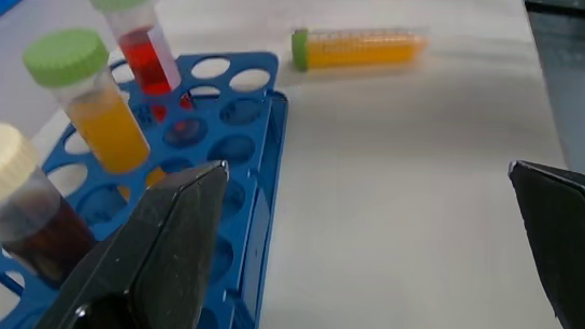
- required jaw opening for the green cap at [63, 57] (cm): 3.3
